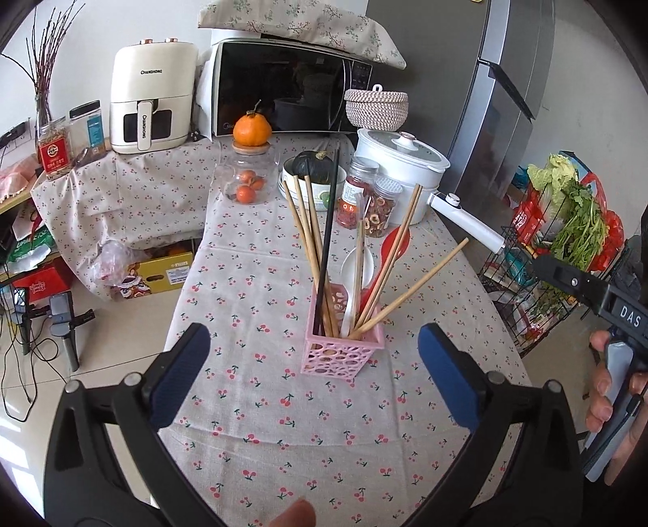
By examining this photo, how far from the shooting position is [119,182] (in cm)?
46.3

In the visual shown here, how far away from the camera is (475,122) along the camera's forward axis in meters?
0.53

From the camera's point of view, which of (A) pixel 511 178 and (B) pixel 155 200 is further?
(A) pixel 511 178

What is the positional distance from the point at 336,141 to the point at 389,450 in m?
0.81

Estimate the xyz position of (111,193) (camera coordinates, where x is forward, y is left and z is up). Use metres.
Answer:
(0.453, 0.499, 0.152)

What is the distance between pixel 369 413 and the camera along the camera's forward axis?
0.26 metres

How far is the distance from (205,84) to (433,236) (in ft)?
2.27

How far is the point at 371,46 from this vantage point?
19.63 inches

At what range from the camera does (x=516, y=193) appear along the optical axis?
74.05 inches

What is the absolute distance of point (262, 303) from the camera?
0.36 metres

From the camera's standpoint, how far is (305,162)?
1.707ft

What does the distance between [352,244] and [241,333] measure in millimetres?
282

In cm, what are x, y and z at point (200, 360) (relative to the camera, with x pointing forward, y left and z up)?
(9.3, 4.9, -4.5)

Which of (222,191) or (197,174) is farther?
(197,174)

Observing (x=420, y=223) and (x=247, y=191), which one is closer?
(x=247, y=191)

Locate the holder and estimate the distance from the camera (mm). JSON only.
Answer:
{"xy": [343, 351], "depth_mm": 239}

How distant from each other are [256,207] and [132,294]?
1.623 ft

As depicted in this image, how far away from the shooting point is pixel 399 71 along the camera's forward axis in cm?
67.5
